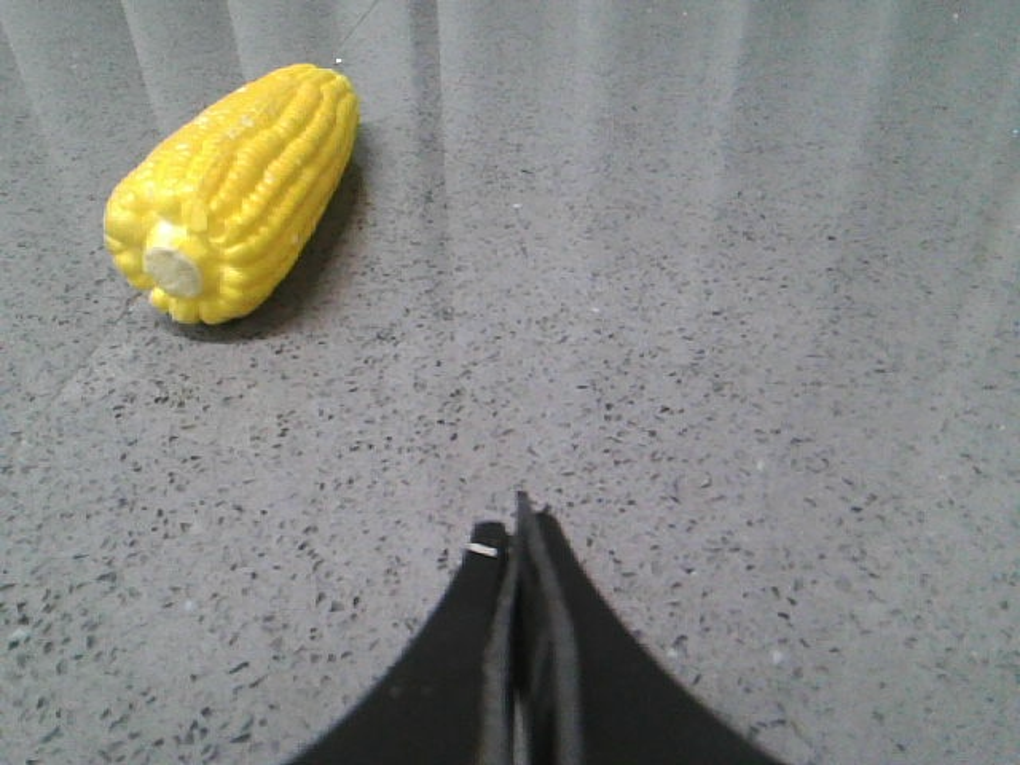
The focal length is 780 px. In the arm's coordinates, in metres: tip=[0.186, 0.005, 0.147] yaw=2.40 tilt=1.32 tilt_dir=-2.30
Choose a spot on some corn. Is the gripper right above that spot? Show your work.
Corn: at (211, 222)
Spot straight below the gripper: (534, 737)
Gap right in the image ≈ -0.084 m
Gap up in the image ≈ 0.123 m
Image right, in the arm's axes = (cos(yaw), sin(yaw)) = (cos(2.40), sin(2.40)) = (-0.737, 0.675)
Image up, in the arm's axes = (-sin(yaw), cos(yaw)) = (-0.675, -0.737)
Move = gap right × image right + gap up × image up = -0.084 × (-0.737, 0.675) + 0.123 × (-0.675, -0.737) = (-0.021, -0.147) m
Target = tip + move = (0.186, 0.005) + (-0.021, -0.147) = (0.165, -0.142) m
Distance to move = √((-0.021)² + (-0.147)²) = 0.148 m
Lined up (within 0.02 m)? 0.148 ≥ 0.02, so no
